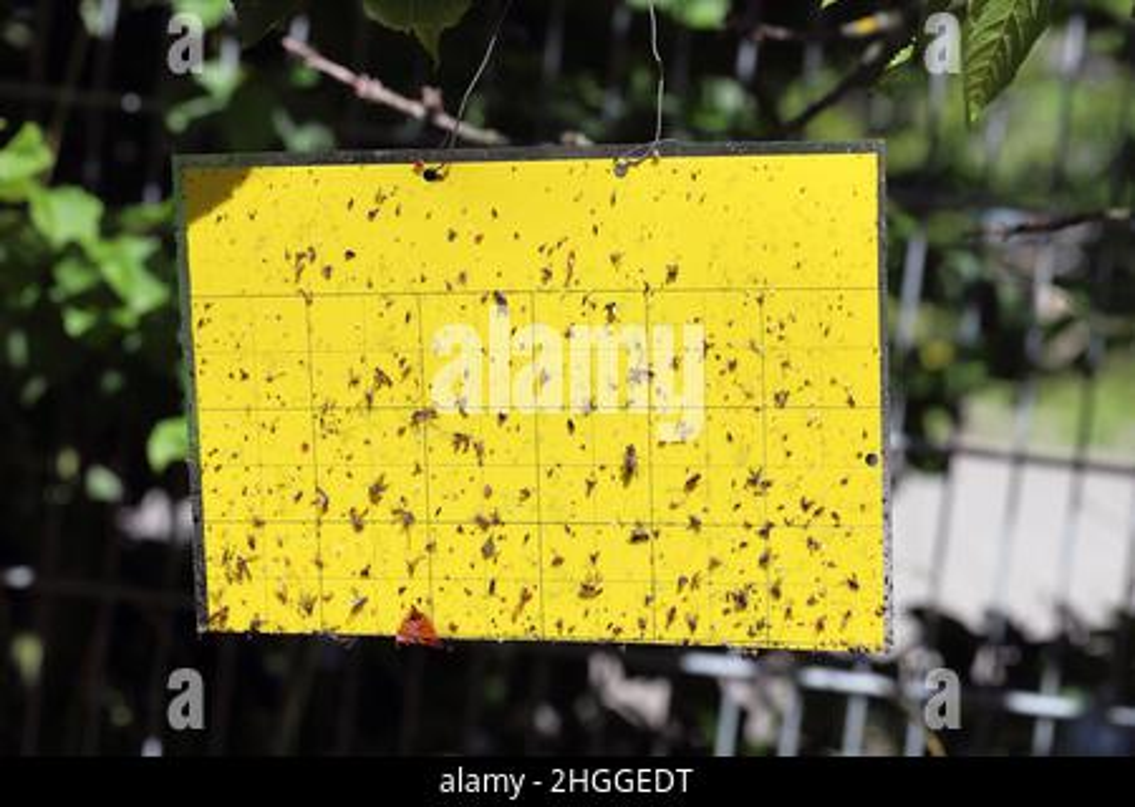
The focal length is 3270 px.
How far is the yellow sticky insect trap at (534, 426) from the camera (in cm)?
118.3
